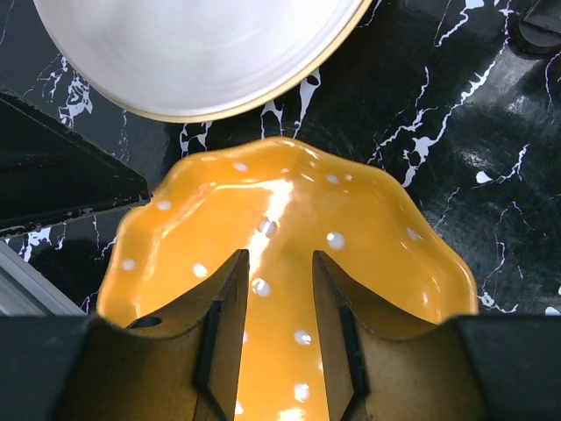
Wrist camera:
- camera depth of the spot at 27,181: 0.126 m
- the spot at 429,142 depth: 0.166 m
- the spot at 547,259 distance to camera: 0.153 m
- the spot at 224,130 camera depth: 0.197 m
- the spot at 470,152 observed depth: 0.161 m
- range to the spot at 308,149: 0.164 m
